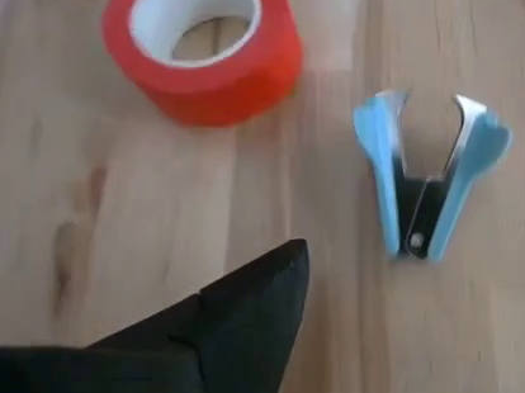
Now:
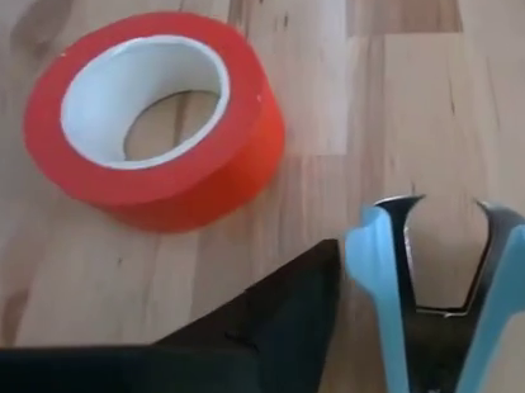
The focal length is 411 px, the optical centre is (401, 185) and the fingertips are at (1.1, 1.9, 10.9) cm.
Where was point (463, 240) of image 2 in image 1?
[443, 136]
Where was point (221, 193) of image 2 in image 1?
[255, 92]
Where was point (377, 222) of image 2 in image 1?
[376, 106]
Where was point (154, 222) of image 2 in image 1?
[202, 114]
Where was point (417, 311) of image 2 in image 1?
[405, 179]
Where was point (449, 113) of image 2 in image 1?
[435, 40]
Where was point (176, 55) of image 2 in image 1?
out of view
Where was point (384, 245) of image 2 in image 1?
[382, 123]
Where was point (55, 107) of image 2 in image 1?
[125, 15]
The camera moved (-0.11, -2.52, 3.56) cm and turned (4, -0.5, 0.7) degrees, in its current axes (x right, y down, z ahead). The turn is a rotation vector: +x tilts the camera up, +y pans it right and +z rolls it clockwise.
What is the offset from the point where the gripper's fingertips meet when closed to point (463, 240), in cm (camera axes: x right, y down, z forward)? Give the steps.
Match in image 1: (443, 136)
Lens distortion: small
With the camera's turn undone = (443, 136) rotated by (-4, 0.5, -0.7) degrees = (446, 164)
Disparity in y = 164 − 240 = -76 px
Pixels from centre = 164 − 185 = -21 px
Depth = (focal length × move down − pixels from centre × move ahead) ÷ disparity = (411 × (-2.52) − (-21) × 3.56) ÷ (-76) = (-1035.72 − (-74.76)) ÷ (-76) = -960.96 ÷ (-76) = 12.6 cm
Right of the camera = (x − centre x) × depth ÷ focal length = (463 − 401) × 12.6 ÷ 411 = 1.9 cm
Down from the camera = (y − centre y) × depth ÷ focal length = (240 − 185) × 12.6 ÷ 411 = 1.7 cm
Offset = (right, down, depth) − fingertips = (1.9, 1.7, 12.6) − (1.1, 1.9, 10.9) = (0.8, -0.2, 1.7) cm
Would closing now pinch that exact spot? no
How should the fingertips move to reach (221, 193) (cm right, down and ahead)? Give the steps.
Match in image 1: (255, 92)
Lens distortion: small
With the camera's turn undone = (255, 92) rotated by (-4, 0.5, -0.7) degrees = (260, 124)
Disparity in y = 124 − 193 = -69 px
Pixels from centre = 124 − 185 = -61 px
Depth = (focal length × move down − pixels from centre × move ahead) ÷ disparity = (411 × (-2.52) − (-61) × 3.56) ÷ (-69) = (-1035.72 − (-217.16)) ÷ (-69) = -818.56 ÷ (-69) = 11.9 cm
Right of the camera = (x − centre x) × depth ÷ focal length = (221 − 401) × 11.9 ÷ 411 = -5.2 cm
Down from the camera = (y − centre y) × depth ÷ focal length = (193 − 185) × 11.9 ÷ 411 = 0.2 cm
Offset = (right, down, depth) − fingertips = (-5.2, 0.2, 11.9) − (1.1, 1.9, 10.9) = (-6.3, -1.7, 1.0) cm
Would closing now pinch that exact spot? no
